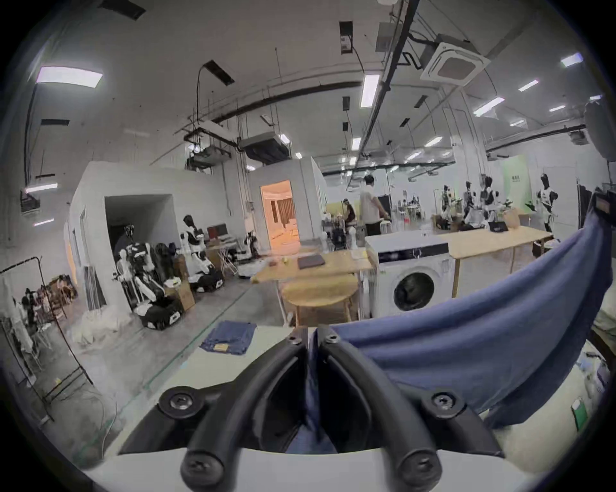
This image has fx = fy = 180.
The spot at column 202, row 262 appears at a camera distance of 10 feet.
Of the spot at column 218, row 319 and the spot at column 380, row 292, the shallower in depth is the spot at column 380, row 292.
distance from the spot at column 218, row 319 to the spot at column 162, row 190 is roughly 12 feet
The spot at column 177, row 266 has a depth from the camera of 12 feet.
